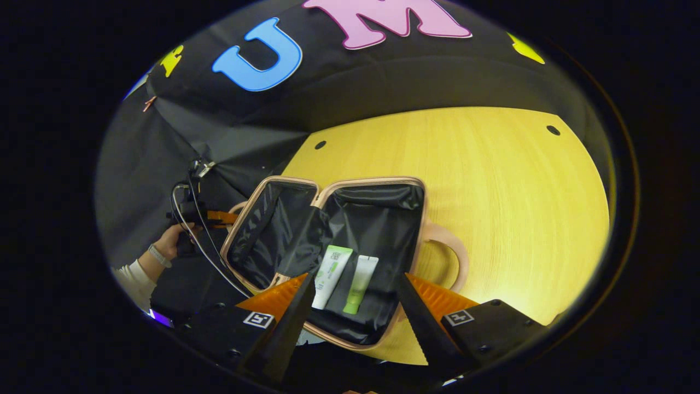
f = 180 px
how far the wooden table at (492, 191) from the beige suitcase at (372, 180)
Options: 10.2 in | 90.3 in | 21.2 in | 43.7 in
10.2 in
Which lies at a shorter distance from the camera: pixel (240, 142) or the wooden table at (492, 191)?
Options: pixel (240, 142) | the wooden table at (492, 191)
the wooden table at (492, 191)
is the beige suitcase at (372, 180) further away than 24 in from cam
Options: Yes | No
No
